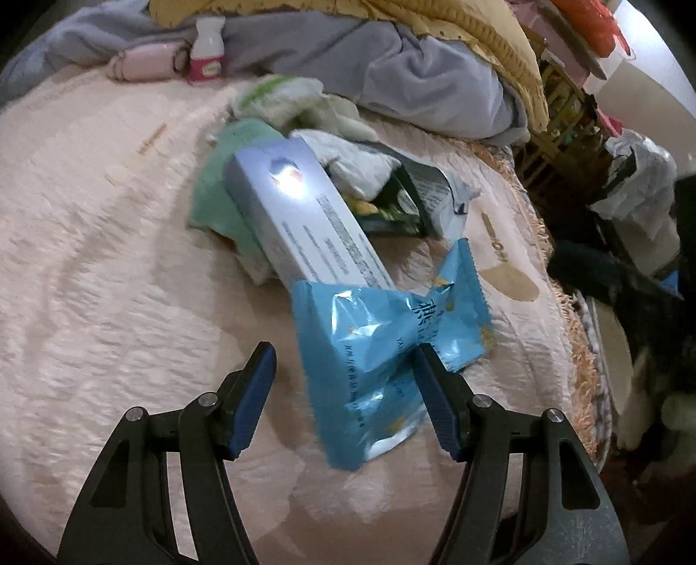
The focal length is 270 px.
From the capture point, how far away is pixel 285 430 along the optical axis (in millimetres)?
112

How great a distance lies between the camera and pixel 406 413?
0.367 ft

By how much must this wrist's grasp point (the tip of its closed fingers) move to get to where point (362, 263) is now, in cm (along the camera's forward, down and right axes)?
(0.5, -4.4, 0.9)

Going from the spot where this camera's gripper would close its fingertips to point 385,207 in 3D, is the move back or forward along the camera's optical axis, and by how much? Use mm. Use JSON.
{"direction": "forward", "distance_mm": 27}

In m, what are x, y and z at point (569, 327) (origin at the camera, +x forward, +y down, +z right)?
(0.208, 0.047, 0.240)

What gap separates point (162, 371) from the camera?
0.106 metres

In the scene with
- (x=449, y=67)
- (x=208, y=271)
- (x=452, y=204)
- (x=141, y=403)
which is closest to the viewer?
(x=141, y=403)

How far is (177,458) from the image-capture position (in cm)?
8.6

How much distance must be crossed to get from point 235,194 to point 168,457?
0.430 ft

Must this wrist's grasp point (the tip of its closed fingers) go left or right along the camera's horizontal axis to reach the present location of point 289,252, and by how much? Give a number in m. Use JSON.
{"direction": "left", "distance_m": 0.024}

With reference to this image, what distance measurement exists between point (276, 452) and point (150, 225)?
16.0 centimetres

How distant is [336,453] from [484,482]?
0.072 metres

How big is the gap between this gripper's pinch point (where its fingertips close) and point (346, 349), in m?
0.033

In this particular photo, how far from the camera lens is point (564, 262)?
0.328 ft

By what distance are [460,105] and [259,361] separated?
0.334 m

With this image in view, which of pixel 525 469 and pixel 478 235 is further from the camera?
pixel 478 235

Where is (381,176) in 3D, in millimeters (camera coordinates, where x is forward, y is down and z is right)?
(156, -66, 23)

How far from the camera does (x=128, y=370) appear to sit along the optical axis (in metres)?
0.098

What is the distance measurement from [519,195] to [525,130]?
0.406ft

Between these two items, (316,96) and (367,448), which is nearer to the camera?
(367,448)

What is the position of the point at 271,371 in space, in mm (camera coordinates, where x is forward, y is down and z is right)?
(108, 38, -31)

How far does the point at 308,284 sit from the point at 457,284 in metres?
0.087

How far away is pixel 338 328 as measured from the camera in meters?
0.102

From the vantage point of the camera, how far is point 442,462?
0.371 ft

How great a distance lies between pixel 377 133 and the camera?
0.928ft

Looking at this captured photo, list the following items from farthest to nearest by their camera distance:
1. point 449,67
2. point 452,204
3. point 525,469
point 449,67, point 452,204, point 525,469

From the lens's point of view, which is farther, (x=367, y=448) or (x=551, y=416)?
(x=367, y=448)
